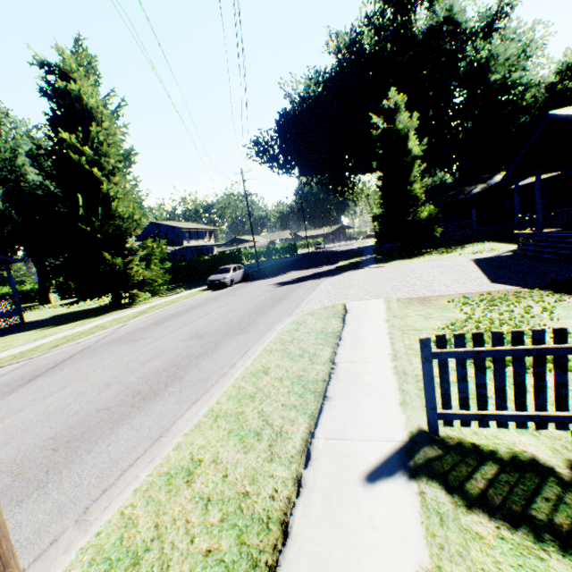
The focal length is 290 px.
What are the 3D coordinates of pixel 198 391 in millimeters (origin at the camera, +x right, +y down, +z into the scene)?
(-1788, 2154, 5867)

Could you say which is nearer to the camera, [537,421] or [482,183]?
[537,421]

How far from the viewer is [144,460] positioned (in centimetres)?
402

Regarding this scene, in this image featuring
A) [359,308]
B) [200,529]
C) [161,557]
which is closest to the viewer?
[161,557]

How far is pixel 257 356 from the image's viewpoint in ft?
22.7

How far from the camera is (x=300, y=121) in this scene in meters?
45.4

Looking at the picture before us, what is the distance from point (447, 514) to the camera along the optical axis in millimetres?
2551

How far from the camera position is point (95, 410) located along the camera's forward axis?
571 cm

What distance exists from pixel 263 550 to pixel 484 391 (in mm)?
2931

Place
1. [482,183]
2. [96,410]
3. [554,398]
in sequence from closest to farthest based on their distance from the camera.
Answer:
1. [554,398]
2. [96,410]
3. [482,183]

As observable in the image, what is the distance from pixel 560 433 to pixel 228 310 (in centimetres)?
1169

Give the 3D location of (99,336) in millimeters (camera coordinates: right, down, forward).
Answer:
(-8165, 2213, 12531)

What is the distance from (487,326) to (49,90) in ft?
92.8

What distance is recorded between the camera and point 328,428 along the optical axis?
3906mm

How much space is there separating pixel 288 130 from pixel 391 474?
5027 cm

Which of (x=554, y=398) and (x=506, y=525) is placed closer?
(x=506, y=525)

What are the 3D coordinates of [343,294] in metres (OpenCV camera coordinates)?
(2.56, 0.38, 12.70)

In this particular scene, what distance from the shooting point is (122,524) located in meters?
2.94

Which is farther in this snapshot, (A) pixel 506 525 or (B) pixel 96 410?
(B) pixel 96 410

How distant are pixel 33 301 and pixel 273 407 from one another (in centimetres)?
5562

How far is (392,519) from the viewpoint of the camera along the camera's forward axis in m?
2.55

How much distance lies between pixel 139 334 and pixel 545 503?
40.0ft

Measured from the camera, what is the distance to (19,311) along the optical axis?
2045 centimetres
